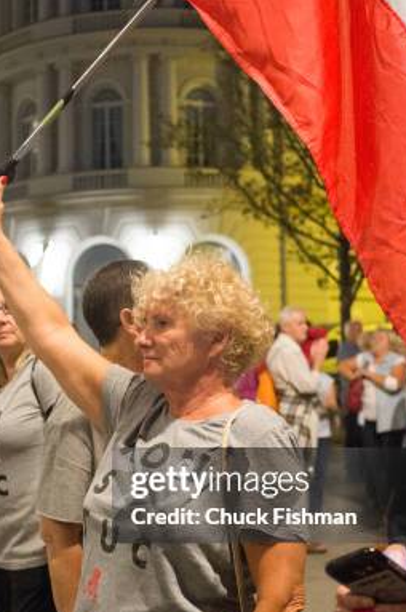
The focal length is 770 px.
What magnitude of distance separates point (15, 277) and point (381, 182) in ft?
3.43

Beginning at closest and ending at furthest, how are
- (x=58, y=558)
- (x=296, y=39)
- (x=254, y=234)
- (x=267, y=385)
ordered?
1. (x=58, y=558)
2. (x=296, y=39)
3. (x=267, y=385)
4. (x=254, y=234)

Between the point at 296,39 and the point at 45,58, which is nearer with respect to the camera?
the point at 296,39

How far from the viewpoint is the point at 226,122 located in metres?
17.1

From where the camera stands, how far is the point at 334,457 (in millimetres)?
1313

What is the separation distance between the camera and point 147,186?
67.3 feet

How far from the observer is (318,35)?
2.37 metres

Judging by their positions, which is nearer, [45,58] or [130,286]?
[130,286]

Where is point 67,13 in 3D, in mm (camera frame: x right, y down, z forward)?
(-3060, -6611, 17545)

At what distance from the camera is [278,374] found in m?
5.88

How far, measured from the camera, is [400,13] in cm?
224

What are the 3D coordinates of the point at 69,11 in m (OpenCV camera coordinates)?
(-3.03, -6.67, 17.61)

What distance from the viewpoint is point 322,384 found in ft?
24.8

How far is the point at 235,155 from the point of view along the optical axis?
16.9 m

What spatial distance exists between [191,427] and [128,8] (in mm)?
17962

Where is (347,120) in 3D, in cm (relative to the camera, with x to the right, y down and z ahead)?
(42, -54, 228)

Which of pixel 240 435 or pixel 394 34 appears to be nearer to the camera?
pixel 240 435

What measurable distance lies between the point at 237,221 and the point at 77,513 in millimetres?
19292

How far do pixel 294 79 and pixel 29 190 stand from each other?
18.5 metres

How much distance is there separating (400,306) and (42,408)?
3.76ft

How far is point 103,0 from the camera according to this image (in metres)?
18.5

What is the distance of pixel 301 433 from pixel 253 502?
14.9 feet

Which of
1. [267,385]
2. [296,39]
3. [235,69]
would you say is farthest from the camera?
[235,69]
